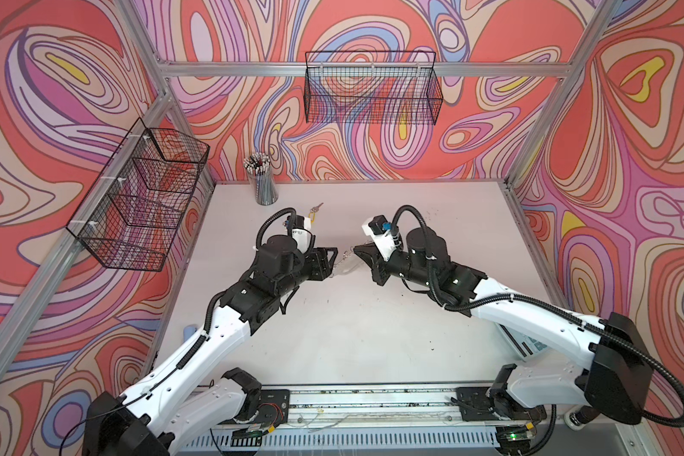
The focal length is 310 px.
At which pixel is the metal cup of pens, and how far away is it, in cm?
(258, 166), 103.6 cm
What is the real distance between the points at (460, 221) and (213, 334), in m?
0.900
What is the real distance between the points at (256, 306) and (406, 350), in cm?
48.2
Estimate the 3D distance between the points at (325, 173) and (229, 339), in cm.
85.1
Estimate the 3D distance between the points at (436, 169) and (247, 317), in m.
0.964
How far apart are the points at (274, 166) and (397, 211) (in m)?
0.776
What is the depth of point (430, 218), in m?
1.135
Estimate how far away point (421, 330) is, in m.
0.873
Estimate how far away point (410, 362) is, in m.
0.820
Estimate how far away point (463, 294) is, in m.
0.553
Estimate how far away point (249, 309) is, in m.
0.528
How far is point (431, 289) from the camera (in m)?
0.572
